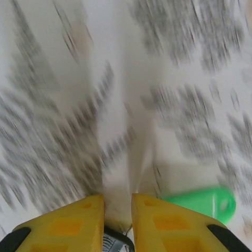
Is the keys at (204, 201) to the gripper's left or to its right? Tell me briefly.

Right!

